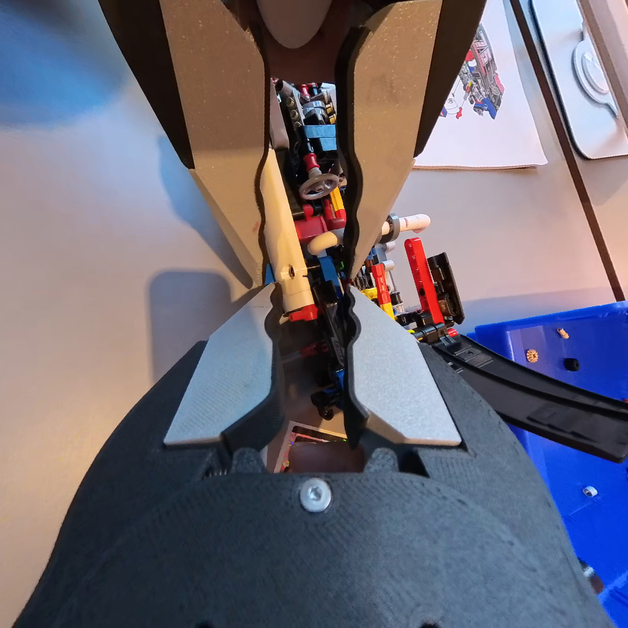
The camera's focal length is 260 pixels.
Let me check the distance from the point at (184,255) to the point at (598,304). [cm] About 44.2 cm apart.
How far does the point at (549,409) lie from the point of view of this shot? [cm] About 9.5 cm.
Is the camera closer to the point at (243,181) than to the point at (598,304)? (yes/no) yes
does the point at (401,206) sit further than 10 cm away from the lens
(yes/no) yes
